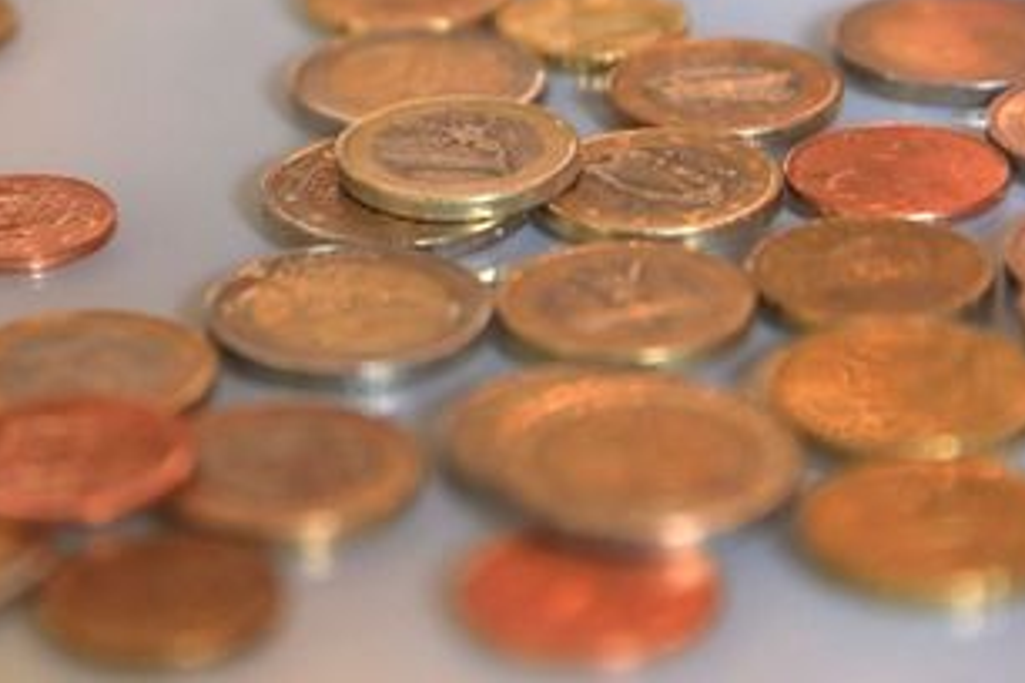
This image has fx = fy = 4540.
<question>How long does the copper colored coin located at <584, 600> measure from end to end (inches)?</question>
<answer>0.8</answer>
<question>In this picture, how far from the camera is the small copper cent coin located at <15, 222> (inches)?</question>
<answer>17.1</answer>
